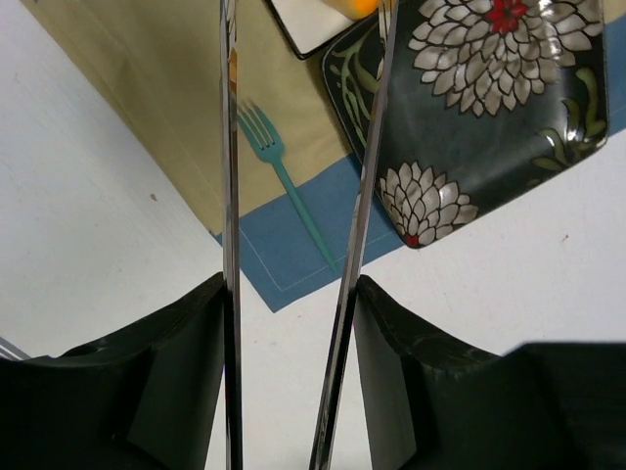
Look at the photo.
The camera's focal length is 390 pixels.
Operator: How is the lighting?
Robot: Dim and slightly uneven, with some glare
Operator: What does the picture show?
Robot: A gripper is over a white surface with a teal fork and a dark floral plate on a tan and blue cloth, and part of a white dish with something orange at the top edge.
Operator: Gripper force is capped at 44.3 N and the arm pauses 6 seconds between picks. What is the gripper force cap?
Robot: 44.3 N
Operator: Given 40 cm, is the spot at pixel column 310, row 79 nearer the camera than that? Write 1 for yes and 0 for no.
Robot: 1
